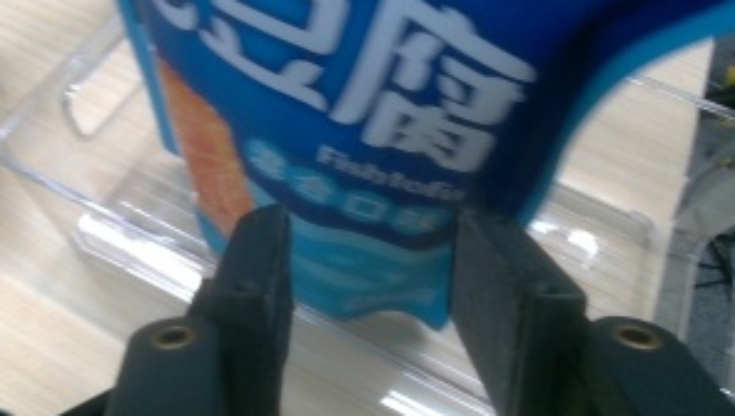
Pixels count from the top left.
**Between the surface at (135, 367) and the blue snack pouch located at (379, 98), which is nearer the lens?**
The surface at (135, 367).

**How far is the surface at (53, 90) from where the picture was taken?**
195 mm.

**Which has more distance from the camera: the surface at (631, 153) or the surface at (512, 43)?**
The surface at (631, 153).

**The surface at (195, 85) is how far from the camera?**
145 mm.

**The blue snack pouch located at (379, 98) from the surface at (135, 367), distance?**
82 mm.

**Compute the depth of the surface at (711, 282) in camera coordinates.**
1066 mm.

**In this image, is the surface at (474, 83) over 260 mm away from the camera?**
No.

